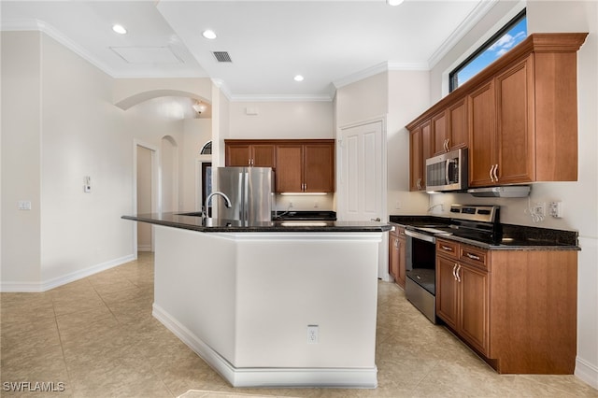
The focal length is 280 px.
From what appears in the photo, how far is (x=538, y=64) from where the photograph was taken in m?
1.94

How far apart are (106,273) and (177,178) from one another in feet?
9.29

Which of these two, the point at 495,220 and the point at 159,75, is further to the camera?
the point at 159,75

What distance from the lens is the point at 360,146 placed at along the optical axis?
14.6 ft

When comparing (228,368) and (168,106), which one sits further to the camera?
(168,106)

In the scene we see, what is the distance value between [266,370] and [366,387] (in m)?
0.66

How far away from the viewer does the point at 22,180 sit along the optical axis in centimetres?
362

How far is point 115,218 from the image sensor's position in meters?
5.01

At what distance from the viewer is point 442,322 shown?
275 cm

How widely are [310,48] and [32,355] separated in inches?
164

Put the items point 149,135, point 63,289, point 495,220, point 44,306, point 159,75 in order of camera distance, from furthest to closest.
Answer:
point 149,135, point 159,75, point 63,289, point 44,306, point 495,220

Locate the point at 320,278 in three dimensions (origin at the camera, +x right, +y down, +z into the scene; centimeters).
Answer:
(14, 52, 185)

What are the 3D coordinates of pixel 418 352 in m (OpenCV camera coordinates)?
(0.96, 1.23, 2.27)

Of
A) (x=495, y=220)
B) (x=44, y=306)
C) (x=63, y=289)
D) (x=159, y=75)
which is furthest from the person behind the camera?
(x=159, y=75)

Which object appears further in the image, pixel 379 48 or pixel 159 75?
pixel 159 75

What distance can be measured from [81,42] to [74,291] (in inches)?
136

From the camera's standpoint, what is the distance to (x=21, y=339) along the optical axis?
8.00 ft

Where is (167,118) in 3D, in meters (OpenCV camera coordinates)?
(-2.96, -1.82, 6.37)

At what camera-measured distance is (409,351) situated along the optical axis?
7.50ft

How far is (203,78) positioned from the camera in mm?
4906

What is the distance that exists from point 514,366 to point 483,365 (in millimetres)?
193

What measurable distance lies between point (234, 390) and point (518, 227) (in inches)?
100

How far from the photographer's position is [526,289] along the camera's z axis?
1.94 metres
